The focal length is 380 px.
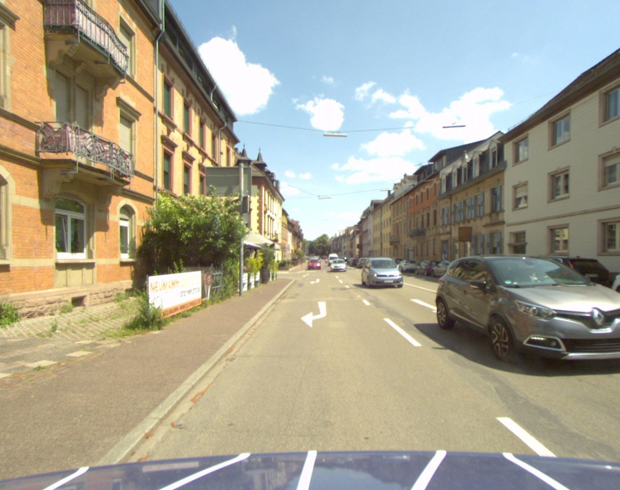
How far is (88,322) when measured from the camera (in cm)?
955

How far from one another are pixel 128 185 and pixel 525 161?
23464mm

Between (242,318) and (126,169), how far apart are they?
629 centimetres

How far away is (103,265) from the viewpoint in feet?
41.2

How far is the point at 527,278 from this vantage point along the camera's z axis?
6414 mm

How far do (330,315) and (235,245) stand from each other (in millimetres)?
5439

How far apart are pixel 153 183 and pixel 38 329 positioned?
8.89m

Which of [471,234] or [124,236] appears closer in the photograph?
[124,236]

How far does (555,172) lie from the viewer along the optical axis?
21.4m

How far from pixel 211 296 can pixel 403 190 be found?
51.6 metres

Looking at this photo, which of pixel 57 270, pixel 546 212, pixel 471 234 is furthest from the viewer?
pixel 471 234

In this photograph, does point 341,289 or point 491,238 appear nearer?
point 341,289

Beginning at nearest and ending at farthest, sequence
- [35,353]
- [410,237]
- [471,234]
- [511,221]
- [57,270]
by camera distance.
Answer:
[35,353]
[57,270]
[511,221]
[471,234]
[410,237]

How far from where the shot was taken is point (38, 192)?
979 centimetres

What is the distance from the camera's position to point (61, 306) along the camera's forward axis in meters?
10.4

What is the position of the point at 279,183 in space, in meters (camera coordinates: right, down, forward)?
(-5.36, -10.50, 67.19)

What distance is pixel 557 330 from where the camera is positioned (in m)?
4.87

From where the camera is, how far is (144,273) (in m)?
15.4

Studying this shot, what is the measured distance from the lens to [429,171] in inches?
1964

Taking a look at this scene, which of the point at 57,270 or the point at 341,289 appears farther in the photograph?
the point at 341,289

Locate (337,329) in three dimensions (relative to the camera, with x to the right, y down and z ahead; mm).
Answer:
(652, 2037, 8975)

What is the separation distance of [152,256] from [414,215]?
4188 cm

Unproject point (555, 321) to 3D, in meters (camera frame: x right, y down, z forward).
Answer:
(3.23, 1.02, 4.93)
